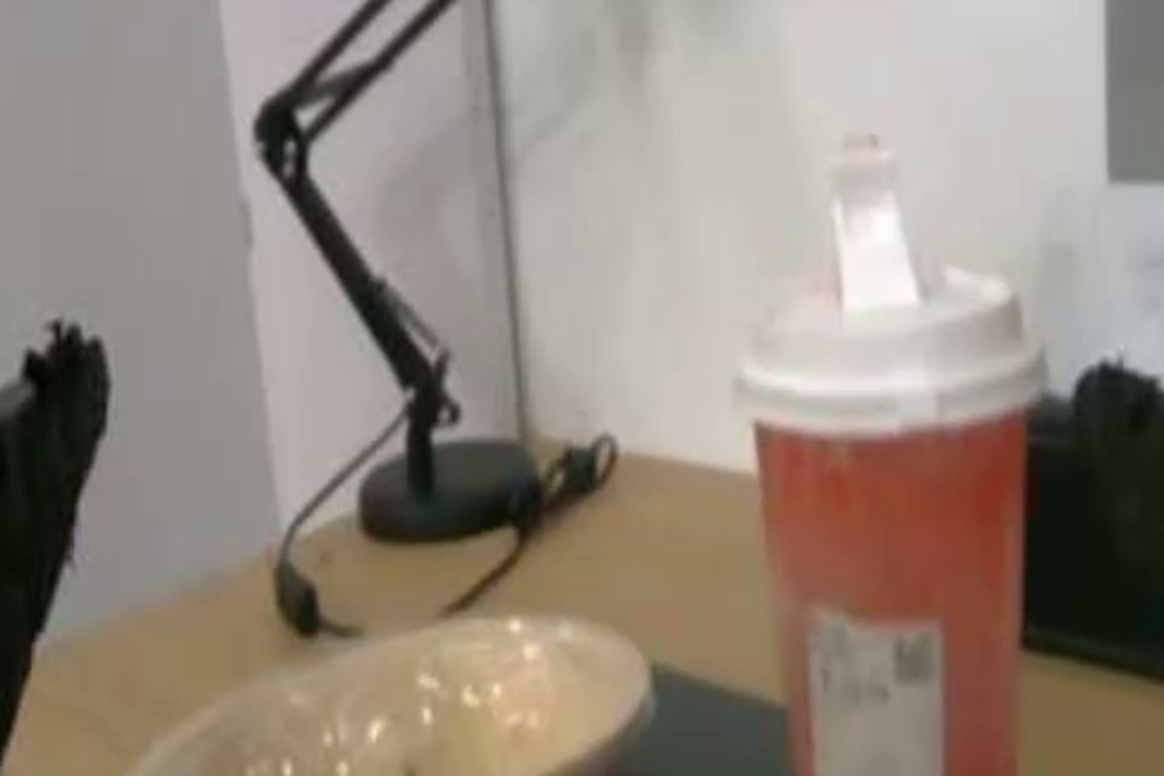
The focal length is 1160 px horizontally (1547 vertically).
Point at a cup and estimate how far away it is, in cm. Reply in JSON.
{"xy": [894, 379], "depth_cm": 30.7}
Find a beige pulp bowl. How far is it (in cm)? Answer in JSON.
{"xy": [367, 746], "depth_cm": 50.8}
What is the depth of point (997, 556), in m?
0.319
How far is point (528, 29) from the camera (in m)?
1.033
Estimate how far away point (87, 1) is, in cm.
120.1
